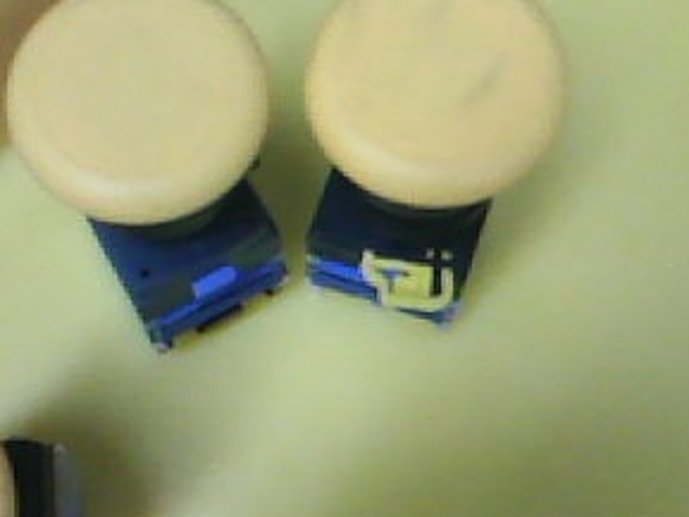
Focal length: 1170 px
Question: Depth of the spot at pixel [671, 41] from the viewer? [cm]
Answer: approximately 26.1 cm

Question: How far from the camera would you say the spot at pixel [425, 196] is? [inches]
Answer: approximately 6.9 in

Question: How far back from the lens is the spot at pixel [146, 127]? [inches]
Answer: approximately 6.7 in

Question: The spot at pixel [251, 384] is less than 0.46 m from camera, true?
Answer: yep

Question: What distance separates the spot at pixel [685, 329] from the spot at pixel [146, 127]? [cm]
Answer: approximately 12.3 cm

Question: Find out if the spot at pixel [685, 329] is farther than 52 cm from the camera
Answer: nope

